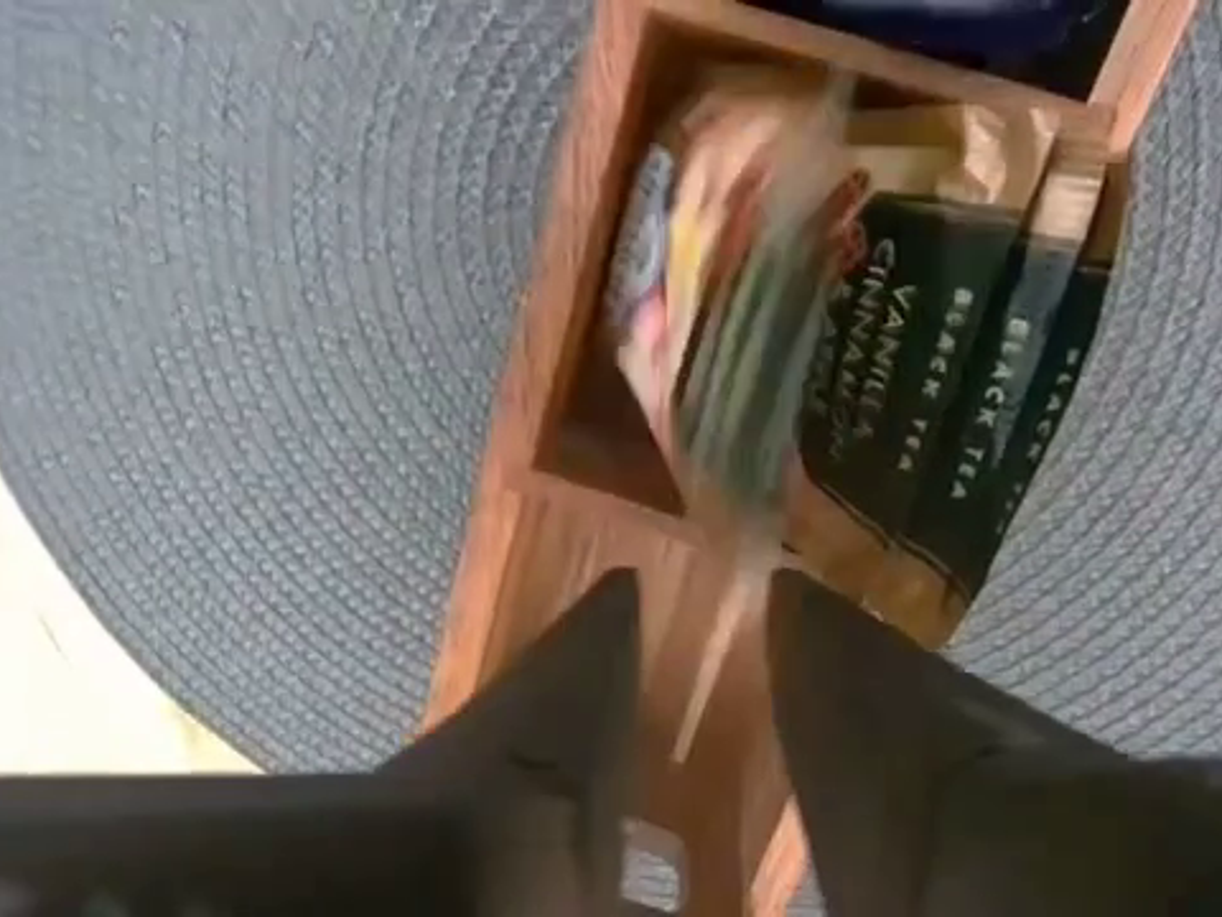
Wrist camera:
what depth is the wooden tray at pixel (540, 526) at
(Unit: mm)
around 160 mm
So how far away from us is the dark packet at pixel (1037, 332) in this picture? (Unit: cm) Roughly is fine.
around 10 cm
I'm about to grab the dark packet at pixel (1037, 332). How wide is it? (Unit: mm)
around 12 mm
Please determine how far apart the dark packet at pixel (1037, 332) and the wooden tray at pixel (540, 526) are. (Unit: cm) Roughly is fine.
around 9 cm
